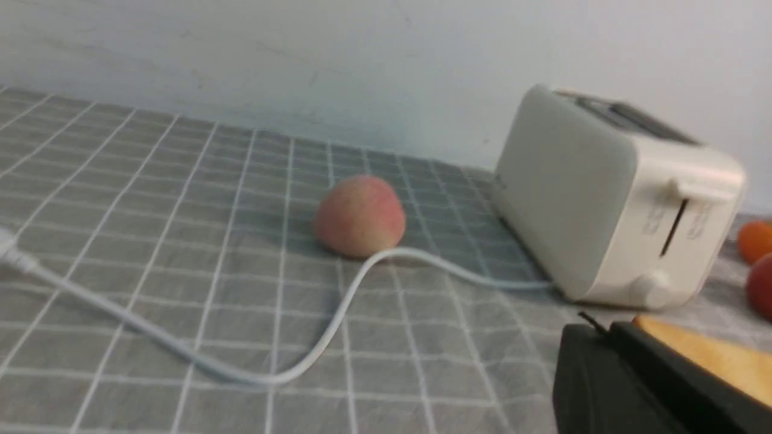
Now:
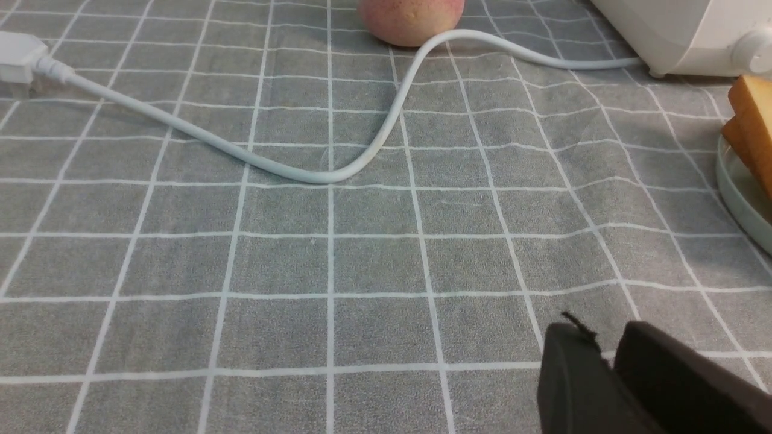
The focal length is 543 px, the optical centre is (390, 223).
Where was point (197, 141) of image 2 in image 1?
[146, 337]
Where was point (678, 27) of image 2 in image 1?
[583, 263]
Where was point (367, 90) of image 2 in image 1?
[314, 294]
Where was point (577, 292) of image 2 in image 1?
out of view
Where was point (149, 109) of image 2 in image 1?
[105, 301]
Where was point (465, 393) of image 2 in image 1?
out of view
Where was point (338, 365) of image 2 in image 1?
out of view
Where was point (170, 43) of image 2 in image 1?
[135, 237]
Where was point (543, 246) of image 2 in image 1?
out of view
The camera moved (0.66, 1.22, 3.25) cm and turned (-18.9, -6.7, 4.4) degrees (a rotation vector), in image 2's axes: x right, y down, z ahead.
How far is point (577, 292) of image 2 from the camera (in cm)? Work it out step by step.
Match in image 1: out of view, so can't triangulate
Estimated depth ~ 27.4 cm
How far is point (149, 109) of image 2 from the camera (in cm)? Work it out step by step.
Match in image 1: (105, 301)
Lens distortion: small
Corrected for the turn = (105, 301) rotated by (18.9, 6.7, -4.4) degrees = (181, 139)
Disparity in x = 181 - 149 = 32 px
Pixels from centre = 181 - 390 = -209 px
Depth = (focal length * move right - pixels from centre * move ahead) / disparity = (543 * 0.66 - (-209) * 3.25) / 32 = (358.38 - (-679.25)) / 32 = 1037.63 / 32 = 32.4 cm
